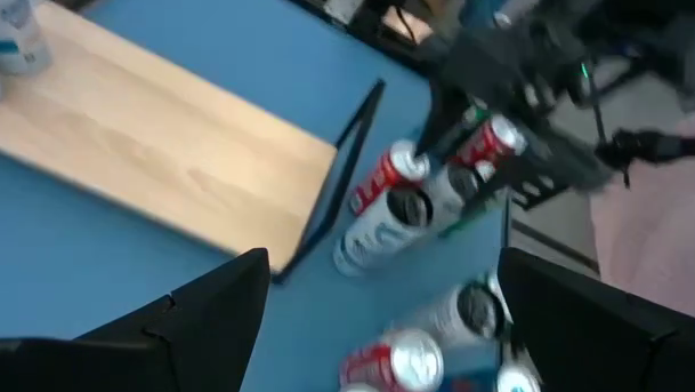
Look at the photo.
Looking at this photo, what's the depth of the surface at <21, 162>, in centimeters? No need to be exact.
39 cm.
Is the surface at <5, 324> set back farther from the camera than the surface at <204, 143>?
No.
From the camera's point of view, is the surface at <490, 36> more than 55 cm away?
No.
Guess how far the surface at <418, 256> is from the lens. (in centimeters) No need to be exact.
55 cm.
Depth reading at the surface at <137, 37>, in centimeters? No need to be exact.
54 cm.
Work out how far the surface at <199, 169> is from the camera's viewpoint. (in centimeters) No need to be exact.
42 cm.
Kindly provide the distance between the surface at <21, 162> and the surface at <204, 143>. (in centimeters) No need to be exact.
19 cm.
